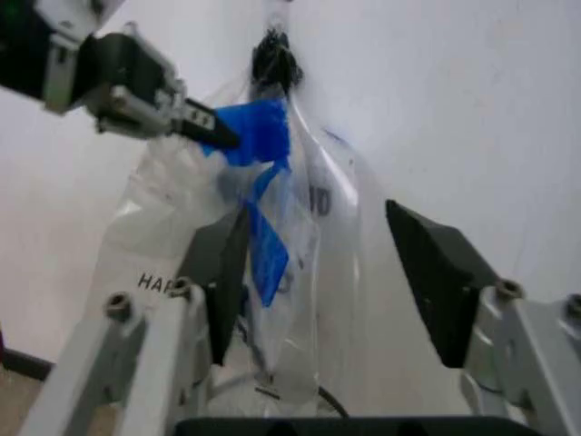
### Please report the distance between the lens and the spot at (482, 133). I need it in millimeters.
It's 427 mm away.

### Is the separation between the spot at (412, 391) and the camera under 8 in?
No

